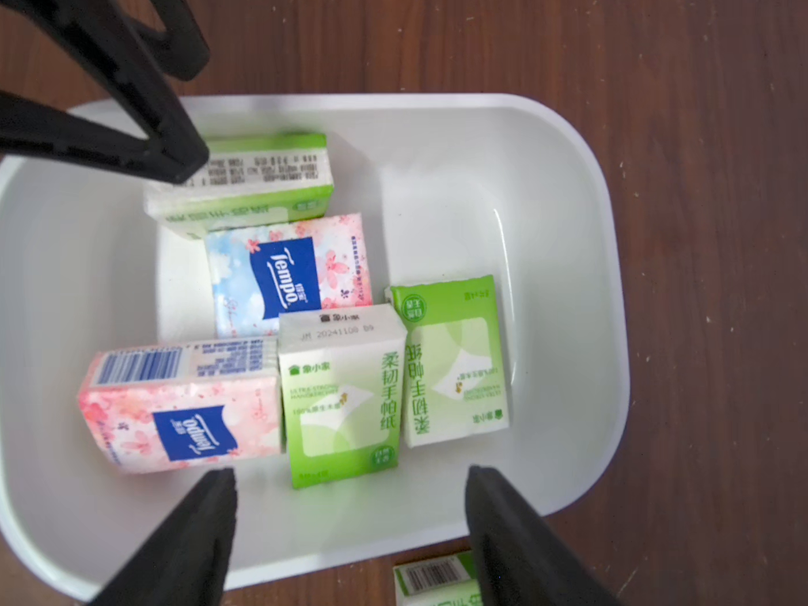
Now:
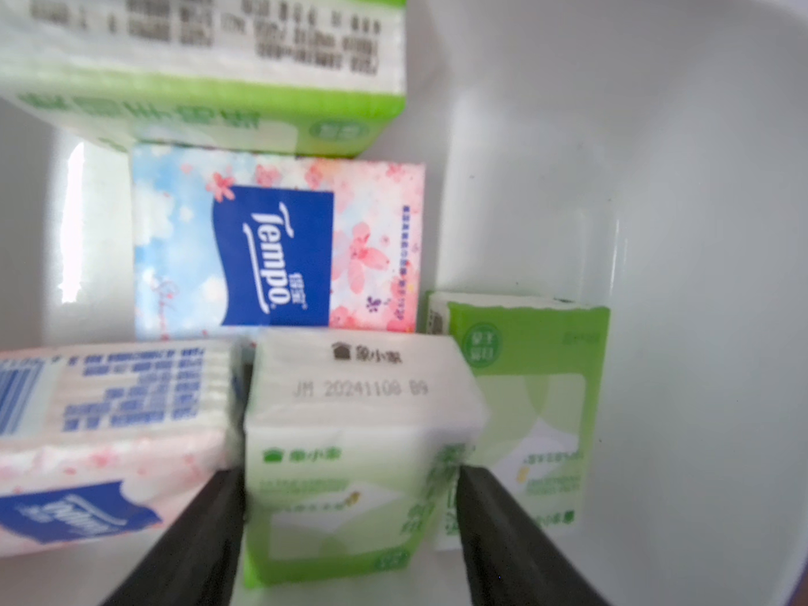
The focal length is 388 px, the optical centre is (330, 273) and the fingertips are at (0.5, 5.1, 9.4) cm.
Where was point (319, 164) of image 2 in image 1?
[302, 224]
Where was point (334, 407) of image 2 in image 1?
[323, 342]
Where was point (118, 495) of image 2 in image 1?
[220, 418]
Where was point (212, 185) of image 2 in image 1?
[248, 246]
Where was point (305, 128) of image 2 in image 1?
[290, 207]
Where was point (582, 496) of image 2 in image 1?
[504, 399]
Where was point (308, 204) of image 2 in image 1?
[299, 246]
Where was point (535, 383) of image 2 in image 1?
[453, 327]
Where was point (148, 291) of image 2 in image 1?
[222, 307]
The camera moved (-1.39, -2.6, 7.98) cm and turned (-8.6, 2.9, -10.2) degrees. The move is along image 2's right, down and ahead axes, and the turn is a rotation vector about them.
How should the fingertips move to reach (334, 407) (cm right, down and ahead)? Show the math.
Match in image 1: (323, 342)
Lens distortion: small
Corrected for the turn = (323, 342) rotated by (8.6, -2.9, 10.2) degrees = (297, 279)
Shift in y = 279 - 407 = -128 px
Pixels from centre = 279 - 273 = 6 px
Depth = (focal length · move down - pixels from centre · move ahead) / shift = (388 · (-2.6) - 6 · 7.98) / (-128) = (-1008.8 - 47.88) / (-128) = -1056.68 / (-128) = 8.3 cm
Right of the camera ≈ 0.1 cm
Down from the camera ≈ 2.7 cm
Offset = (right, down, depth) - fingertips = (0.1, 2.7, 8.3) - (0.5, 5.1, 9.4) = (-0.4, -2.4, -1.1) cm
Between the fingers? no
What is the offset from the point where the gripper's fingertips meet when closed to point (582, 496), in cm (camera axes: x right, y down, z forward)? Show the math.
Match in image 1: (504, 399)
Lens distortion: small
Corrected for the turn = (504, 399) rotated by (8.6, -2.9, 10.2) degrees = (456, 361)
Shift in y = 361 - 496 = -135 px
Pixels from centre = 361 - 273 = 88 px
Depth = (focal length · move down - pixels from centre · move ahead) / shift = (388 · (-2.6) - 88 · 7.98) / (-135) = (-1008.8 - 702.24) / (-135) = -1711.04 / (-135) = 12.7 cm
Right of the camera ≈ 8.3 cm
Down from the camera ≈ 6.8 cm
Offset = (right, down, depth) - fingertips = (8.3, 6.8, 12.7) - (0.5, 5.1, 9.4) = (7.8, 1.7, 3.3) cm
Between the fingers? no
